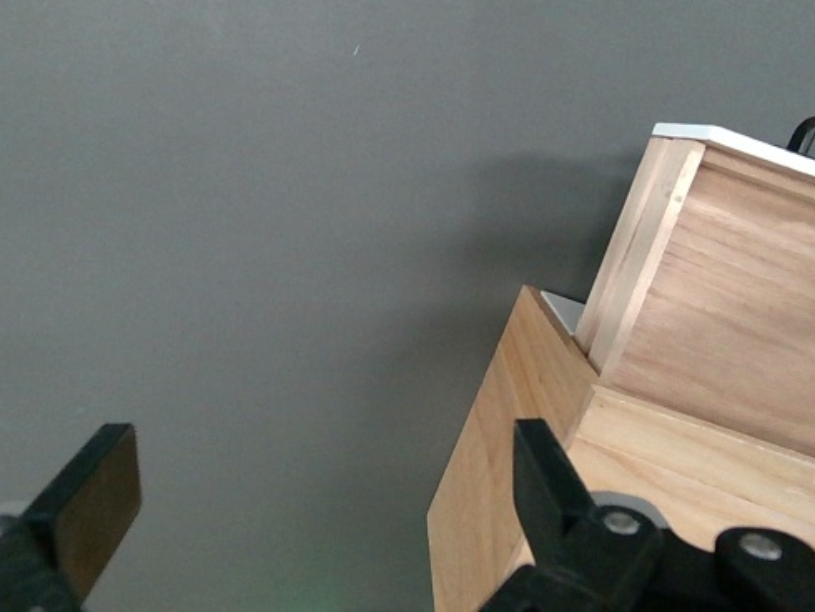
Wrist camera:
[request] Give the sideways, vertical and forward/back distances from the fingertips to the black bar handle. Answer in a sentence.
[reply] You'd move 286 mm right, 98 mm up and 247 mm forward.
